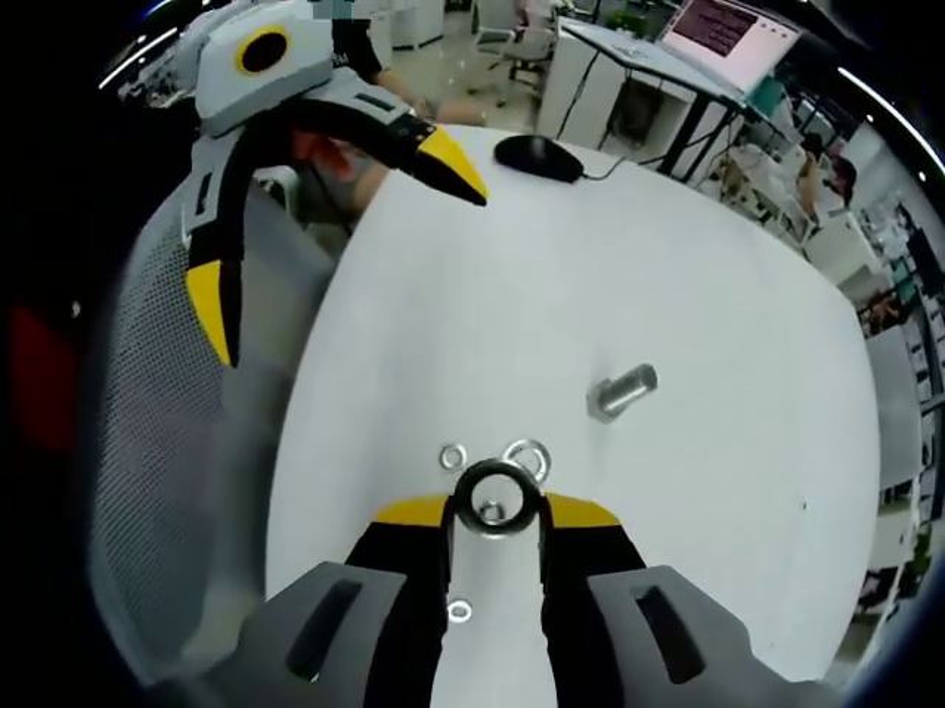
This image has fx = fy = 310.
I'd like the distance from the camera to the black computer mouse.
Around 0.310 m
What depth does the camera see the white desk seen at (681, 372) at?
Around 0.253 m
